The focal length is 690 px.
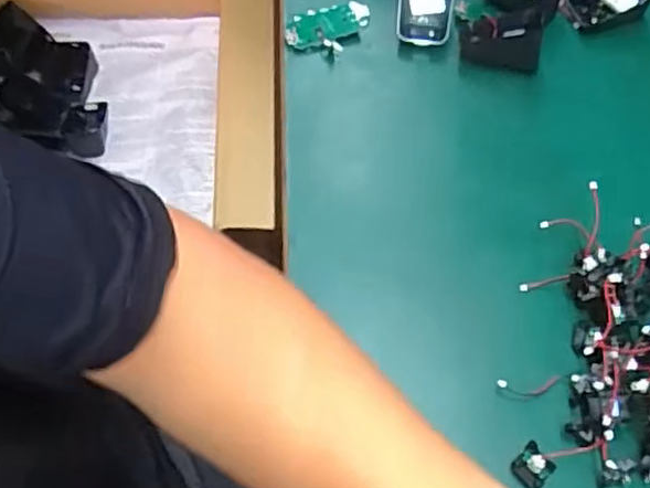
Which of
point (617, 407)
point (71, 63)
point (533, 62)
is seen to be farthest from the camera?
point (71, 63)

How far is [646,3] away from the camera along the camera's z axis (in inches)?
21.79

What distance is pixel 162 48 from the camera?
2.741 ft

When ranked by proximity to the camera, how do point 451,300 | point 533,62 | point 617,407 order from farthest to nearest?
point 533,62, point 451,300, point 617,407

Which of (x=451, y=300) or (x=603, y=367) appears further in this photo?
(x=451, y=300)

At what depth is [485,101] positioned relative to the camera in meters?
0.539

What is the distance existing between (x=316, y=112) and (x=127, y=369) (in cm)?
25.5

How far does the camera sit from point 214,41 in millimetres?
829

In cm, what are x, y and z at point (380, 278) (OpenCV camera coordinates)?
(4.0, 2.3, 48.6)

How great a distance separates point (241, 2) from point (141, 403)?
515mm

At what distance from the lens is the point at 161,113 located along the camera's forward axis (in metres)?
0.803

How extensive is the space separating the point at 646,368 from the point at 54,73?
69.5 centimetres

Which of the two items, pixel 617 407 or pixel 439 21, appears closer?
pixel 617 407

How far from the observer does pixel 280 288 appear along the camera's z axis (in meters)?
0.374

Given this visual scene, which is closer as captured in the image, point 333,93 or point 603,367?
point 603,367

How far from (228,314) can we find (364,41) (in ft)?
1.021

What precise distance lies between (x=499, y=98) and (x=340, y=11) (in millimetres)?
157

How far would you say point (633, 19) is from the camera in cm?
56.1

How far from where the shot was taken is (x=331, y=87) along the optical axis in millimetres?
558

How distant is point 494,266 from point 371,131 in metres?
0.140

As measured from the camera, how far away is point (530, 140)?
0.510m

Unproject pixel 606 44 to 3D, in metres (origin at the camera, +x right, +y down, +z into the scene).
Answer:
(0.243, -0.171, 0.561)

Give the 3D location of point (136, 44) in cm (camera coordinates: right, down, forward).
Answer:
(-22.2, -23.9, 83.4)
